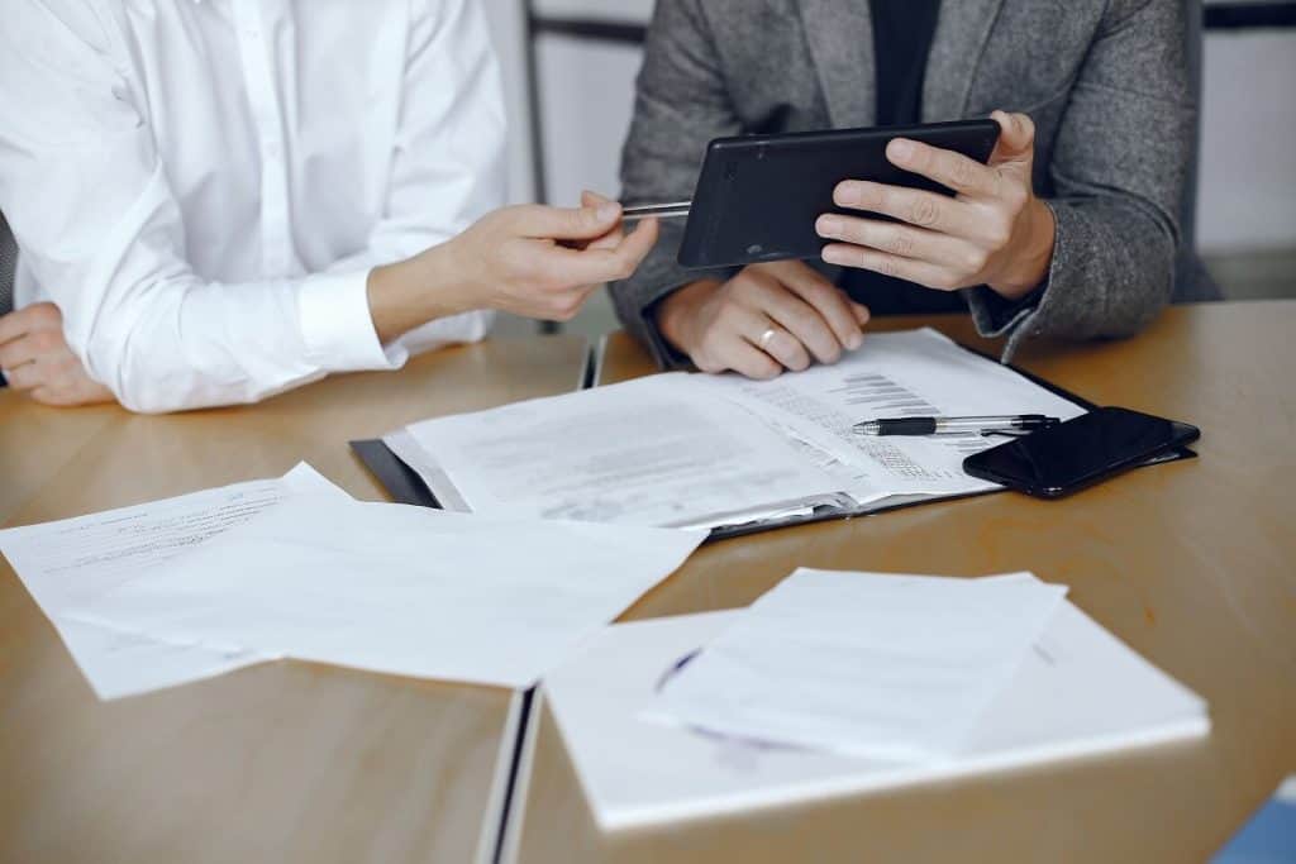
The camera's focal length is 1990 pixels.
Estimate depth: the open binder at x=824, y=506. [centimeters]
approximately 117.9 centimeters
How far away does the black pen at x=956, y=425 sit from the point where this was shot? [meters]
approximately 1.280 meters
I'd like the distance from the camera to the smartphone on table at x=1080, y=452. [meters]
approximately 1.223 meters
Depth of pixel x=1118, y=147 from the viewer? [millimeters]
approximately 1571 millimeters
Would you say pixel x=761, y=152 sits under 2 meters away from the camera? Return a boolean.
true
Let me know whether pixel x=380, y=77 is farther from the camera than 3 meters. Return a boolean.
false
